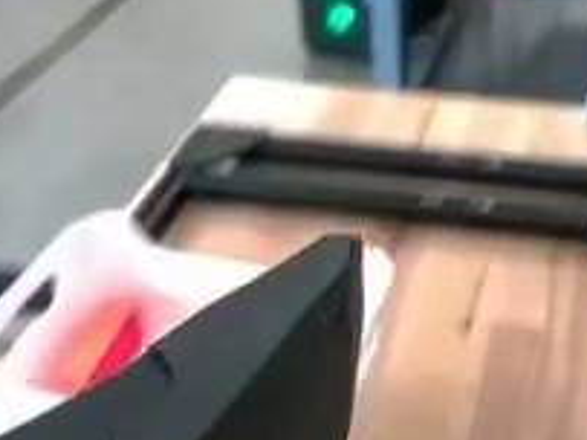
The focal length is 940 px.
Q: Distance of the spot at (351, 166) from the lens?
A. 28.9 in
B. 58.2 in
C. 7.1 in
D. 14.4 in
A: A
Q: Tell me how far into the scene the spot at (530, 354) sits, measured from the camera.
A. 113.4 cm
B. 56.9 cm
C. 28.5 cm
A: B
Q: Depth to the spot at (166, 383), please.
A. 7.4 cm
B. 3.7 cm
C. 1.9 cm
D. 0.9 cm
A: A
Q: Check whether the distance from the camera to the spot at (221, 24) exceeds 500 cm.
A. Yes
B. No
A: B
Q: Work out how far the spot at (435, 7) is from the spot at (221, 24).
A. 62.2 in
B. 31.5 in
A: B
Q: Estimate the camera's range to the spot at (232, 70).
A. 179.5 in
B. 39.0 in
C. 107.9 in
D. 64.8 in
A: C
